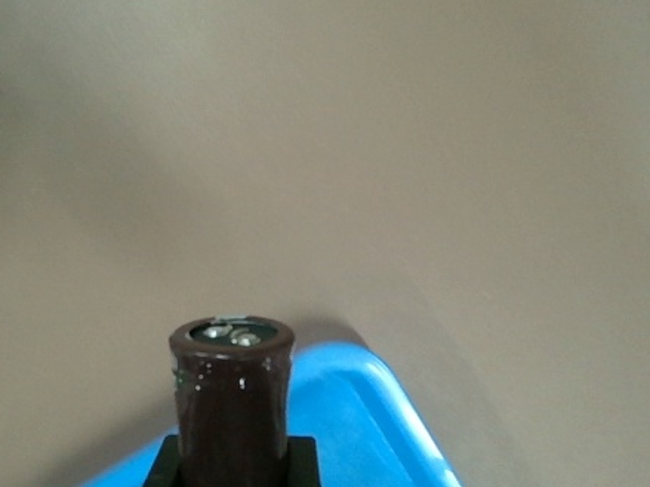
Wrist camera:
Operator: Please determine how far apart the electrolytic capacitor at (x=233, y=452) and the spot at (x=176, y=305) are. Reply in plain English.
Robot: 0.218 m
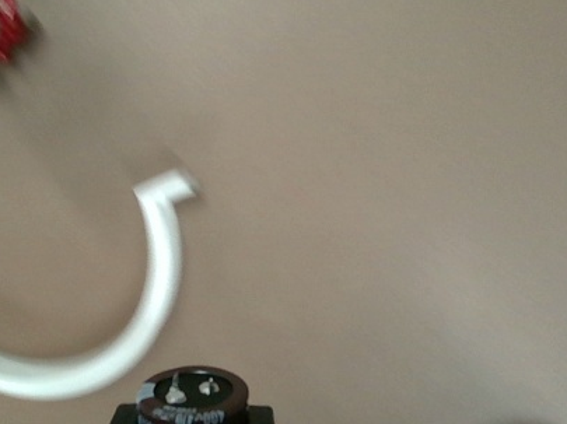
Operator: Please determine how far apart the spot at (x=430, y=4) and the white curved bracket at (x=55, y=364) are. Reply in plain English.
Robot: 0.286 m
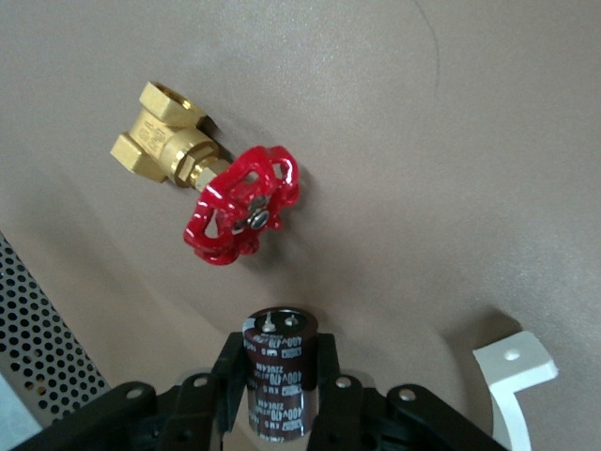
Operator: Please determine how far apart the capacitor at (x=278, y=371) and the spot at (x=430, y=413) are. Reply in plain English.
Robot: 0.057 m
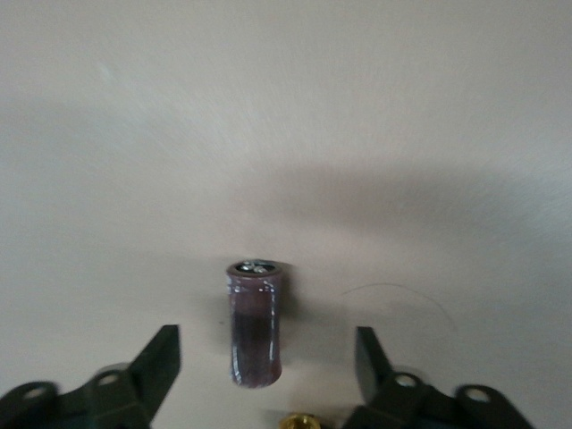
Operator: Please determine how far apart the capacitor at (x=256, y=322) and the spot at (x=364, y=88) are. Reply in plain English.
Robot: 0.133 m
